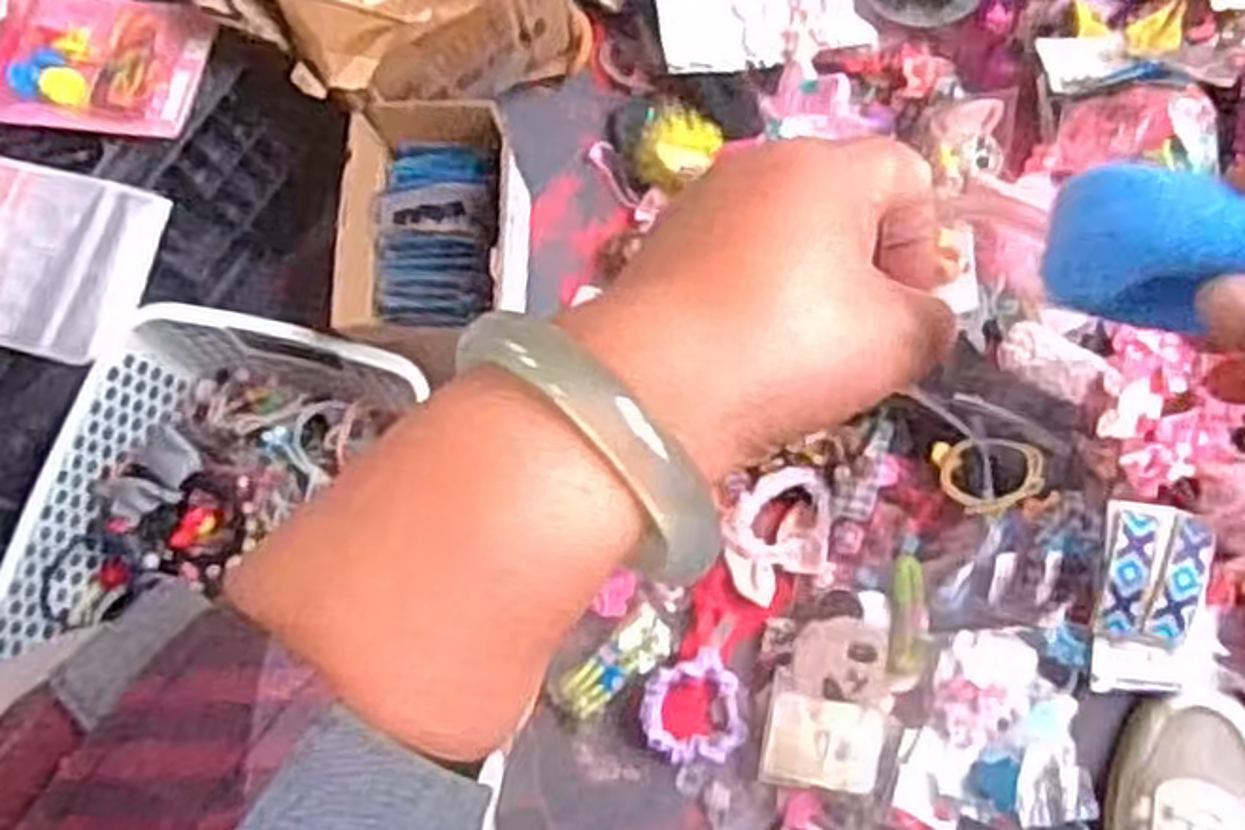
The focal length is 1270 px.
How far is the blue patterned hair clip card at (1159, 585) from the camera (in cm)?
72.9
